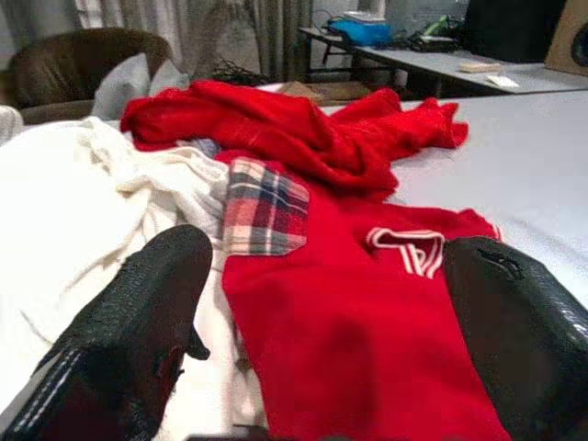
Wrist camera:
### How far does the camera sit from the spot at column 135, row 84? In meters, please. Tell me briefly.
The camera sees the spot at column 135, row 84 at a depth of 1.184 m.

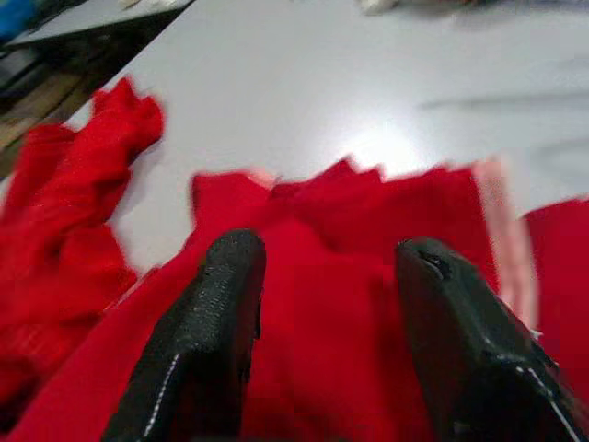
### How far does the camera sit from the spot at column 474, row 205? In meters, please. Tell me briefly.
The camera sees the spot at column 474, row 205 at a depth of 0.131 m.

